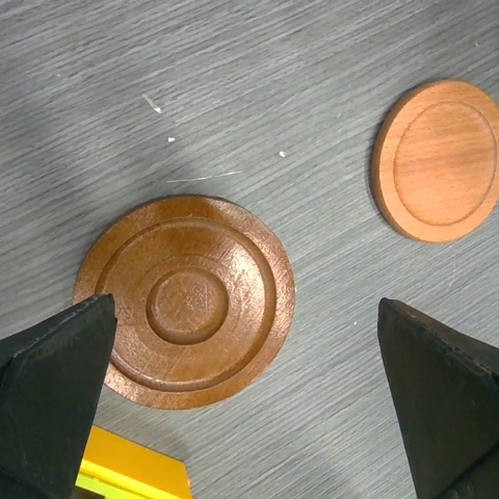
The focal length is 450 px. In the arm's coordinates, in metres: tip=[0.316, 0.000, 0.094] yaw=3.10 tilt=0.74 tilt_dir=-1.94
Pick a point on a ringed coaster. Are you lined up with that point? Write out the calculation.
Ringed coaster: pixel (189, 262)
Going straight down, the gripper lands at: (203, 261)
Offset right in the image ≈ -0.007 m
Offset up in the image ≈ 0.001 m
Image right, in the arm's axes = (cos(yaw), sin(yaw)) = (cos(3.10), sin(3.10)) = (-0.999, 0.042)
Image up, in the arm's axes = (-sin(yaw), cos(yaw)) = (-0.042, -0.999)
Move = offset right × image right + offset up × image up = -0.007 × (-0.999, 0.042) + 0.001 × (-0.042, -0.999) = (0.007, -0.001) m
New position = tip + move = (0.316, 0.000) + (0.007, -0.001) = (0.323, -0.001) m
Length of the move = √(0.007² + (-0.001)²) = 0.007 m
Lined up (within 0.02 m)? 0.007 < 0.02, so yes
